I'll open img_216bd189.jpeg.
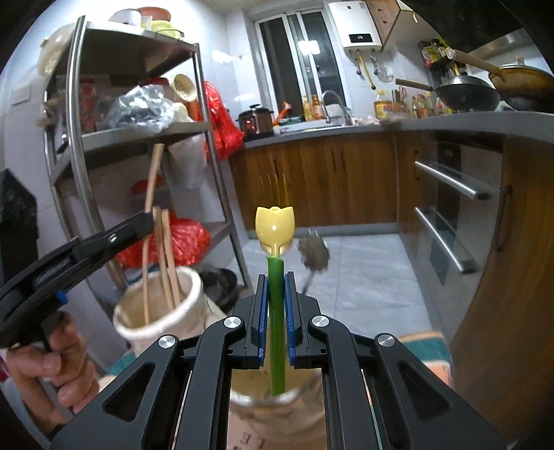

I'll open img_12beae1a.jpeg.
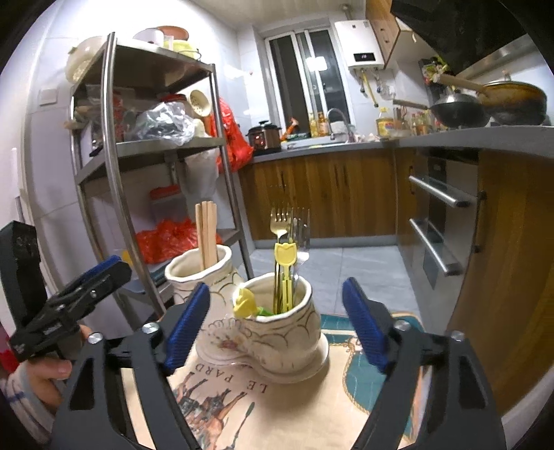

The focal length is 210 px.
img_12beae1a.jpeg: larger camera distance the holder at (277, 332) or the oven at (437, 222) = oven
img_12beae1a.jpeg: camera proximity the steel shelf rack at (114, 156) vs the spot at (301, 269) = steel shelf rack at (114, 156)
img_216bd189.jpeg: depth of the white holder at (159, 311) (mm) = 163
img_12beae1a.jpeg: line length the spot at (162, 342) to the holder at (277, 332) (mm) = 131
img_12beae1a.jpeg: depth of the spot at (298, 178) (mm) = 1556
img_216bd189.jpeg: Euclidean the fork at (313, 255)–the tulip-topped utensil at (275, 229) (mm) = 32
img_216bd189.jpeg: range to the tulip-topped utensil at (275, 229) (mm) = 132
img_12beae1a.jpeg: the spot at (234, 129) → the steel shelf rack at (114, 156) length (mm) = 1112
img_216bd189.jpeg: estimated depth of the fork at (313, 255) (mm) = 140
